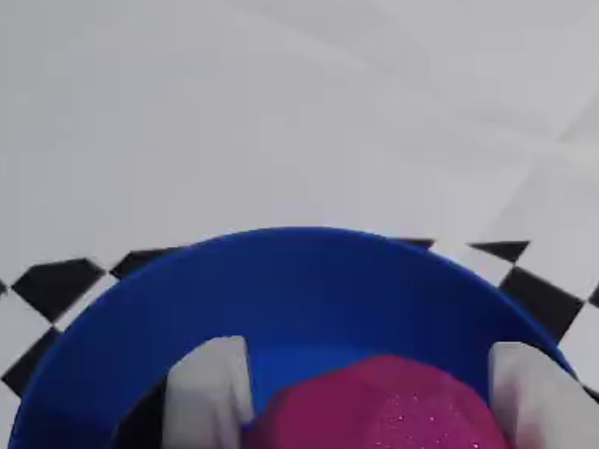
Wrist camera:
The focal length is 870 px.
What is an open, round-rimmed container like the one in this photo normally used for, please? It is normally used for holding or storing things.
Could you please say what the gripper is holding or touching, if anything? A pinkish-purple object with small shiny specks is between the gripper's white fingers, and it appears to be held by them.
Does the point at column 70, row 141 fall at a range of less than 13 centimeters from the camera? No.
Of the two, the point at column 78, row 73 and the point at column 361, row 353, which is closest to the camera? The point at column 361, row 353.
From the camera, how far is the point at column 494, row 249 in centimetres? 21.1 centimeters.
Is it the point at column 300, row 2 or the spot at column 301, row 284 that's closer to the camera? The spot at column 301, row 284.
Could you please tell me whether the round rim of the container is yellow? No, it's blue.
